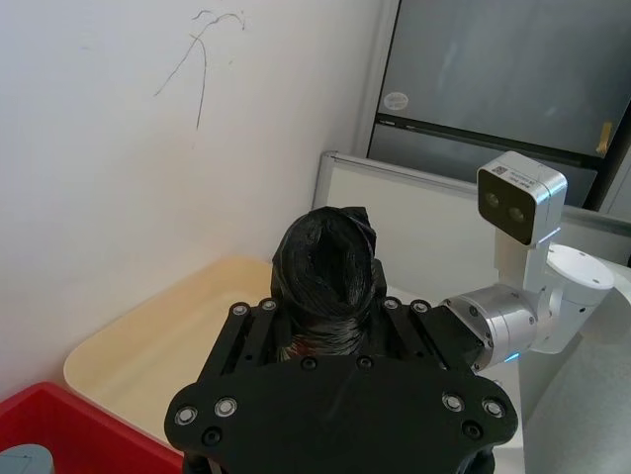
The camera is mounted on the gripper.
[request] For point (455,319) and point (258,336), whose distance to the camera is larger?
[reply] point (455,319)
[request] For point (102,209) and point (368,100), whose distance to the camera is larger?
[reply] point (368,100)
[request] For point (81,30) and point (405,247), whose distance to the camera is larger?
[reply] point (405,247)
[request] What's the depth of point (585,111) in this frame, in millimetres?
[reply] 1060 mm
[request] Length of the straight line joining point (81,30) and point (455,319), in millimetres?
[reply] 397 mm
